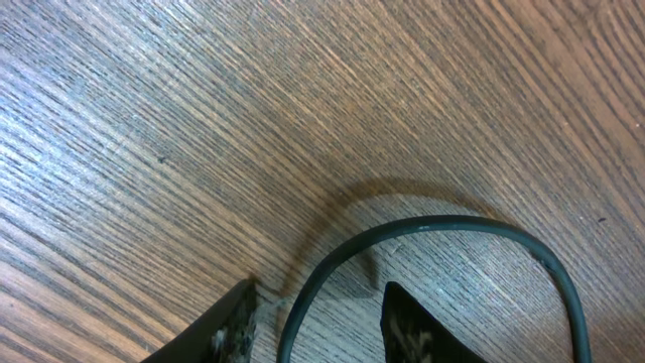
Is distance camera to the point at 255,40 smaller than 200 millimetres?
Yes
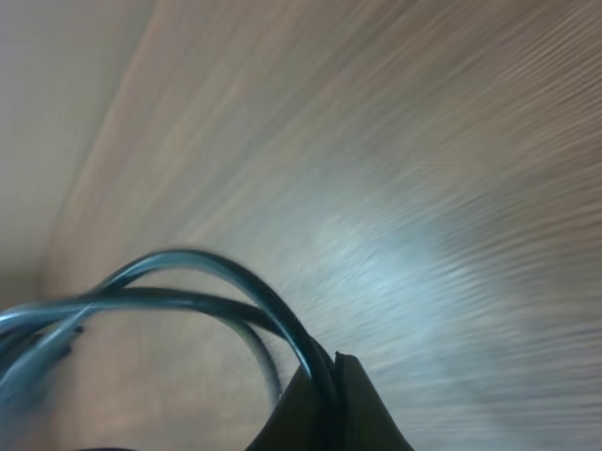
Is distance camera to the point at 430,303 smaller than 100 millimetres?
No
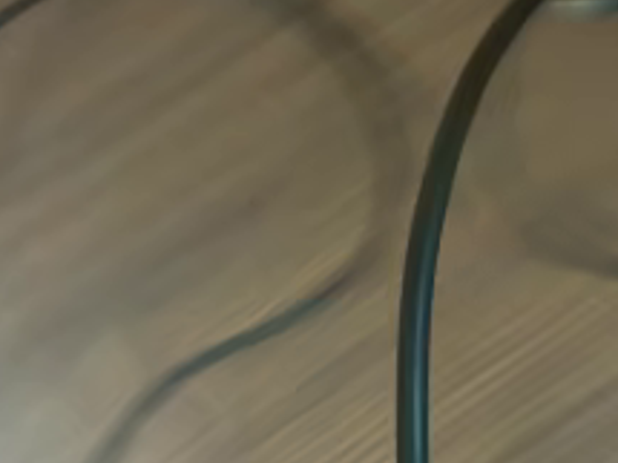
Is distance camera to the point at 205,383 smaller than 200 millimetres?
No
